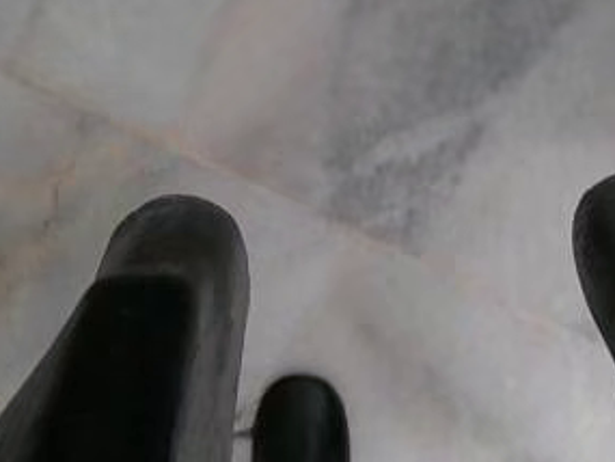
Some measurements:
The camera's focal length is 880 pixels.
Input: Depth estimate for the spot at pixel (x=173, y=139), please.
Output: The camera is 0.680 m from the spot at pixel (x=173, y=139).
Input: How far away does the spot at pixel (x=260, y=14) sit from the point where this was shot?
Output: It's about 0.685 m away.
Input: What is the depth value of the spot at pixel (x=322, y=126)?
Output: 0.673 m, roughly.
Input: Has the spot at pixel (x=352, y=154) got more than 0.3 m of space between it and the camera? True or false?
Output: true
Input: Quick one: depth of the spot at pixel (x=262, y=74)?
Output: 0.680 m or so.
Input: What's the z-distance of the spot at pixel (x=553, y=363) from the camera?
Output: The depth is 0.647 m.
